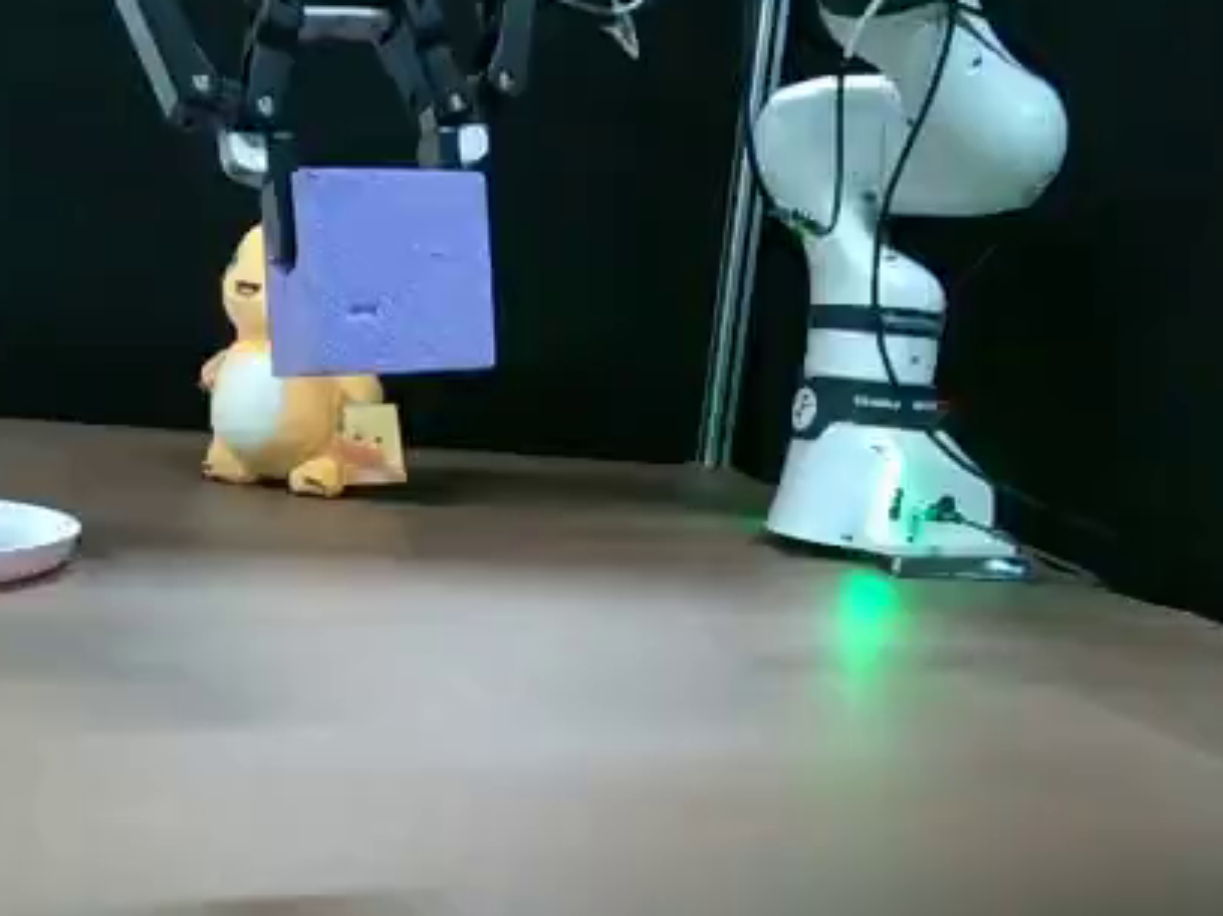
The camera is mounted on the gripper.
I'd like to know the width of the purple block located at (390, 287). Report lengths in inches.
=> 2.7in
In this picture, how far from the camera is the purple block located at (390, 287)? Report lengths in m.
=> 0.363m
